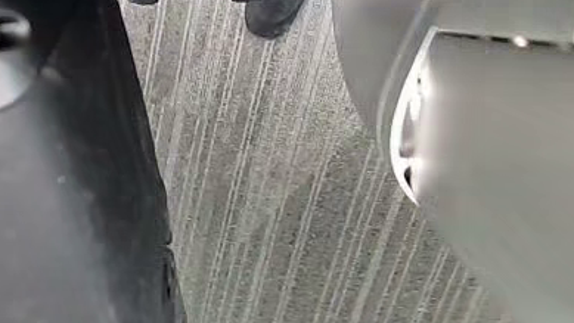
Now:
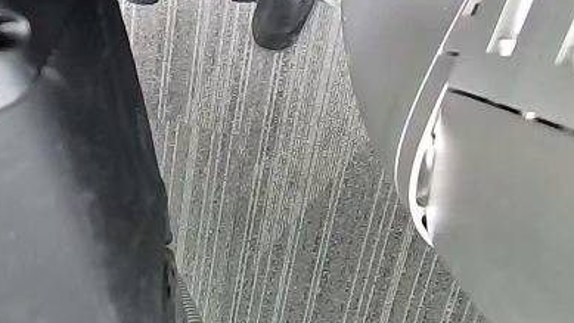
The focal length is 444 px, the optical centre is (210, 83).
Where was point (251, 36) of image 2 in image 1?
[243, 22]
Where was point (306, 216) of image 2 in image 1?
[285, 207]
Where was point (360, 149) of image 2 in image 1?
[344, 143]
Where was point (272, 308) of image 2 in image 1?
[245, 299]
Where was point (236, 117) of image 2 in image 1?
[223, 103]
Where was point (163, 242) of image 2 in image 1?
on the gripper
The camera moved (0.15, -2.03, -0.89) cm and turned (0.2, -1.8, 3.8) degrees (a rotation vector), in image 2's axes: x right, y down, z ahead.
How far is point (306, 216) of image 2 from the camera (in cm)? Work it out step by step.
In image 1: (285, 207)
Lens distortion: small
With the camera's turn undone = (285, 207) rotated by (-0.2, 1.8, -3.8) degrees = (308, 204)
Shift in y = 204 − 216 = -12 px
Pixels from centre = 204 − 83 = 121 px
Depth = (focal length × move down − pixels from centre × move ahead) / shift = (444 × (-2.03) − 121 × (-0.89)) / (-12) = (-901.32 − (-107.69)) / (-12) = -793.63 / (-12) = 66.1 cm
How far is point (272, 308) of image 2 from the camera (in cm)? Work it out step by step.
In image 1: (245, 299)
Lens distortion: small
With the camera's turn undone = (245, 299) rotated by (-0.2, 1.8, -3.8) degrees = (274, 298)
Shift in y = 298 − 308 = -10 px
Pixels from centre = 298 − 83 = 215 px
Depth = (focal length × move down − pixels from centre × move ahead) / shift = (444 × (-2.03) − 215 × (-0.89)) / (-10) = (-901.32 − (-191.35)) / (-10) = -709.97 / (-10) = 71.0 cm
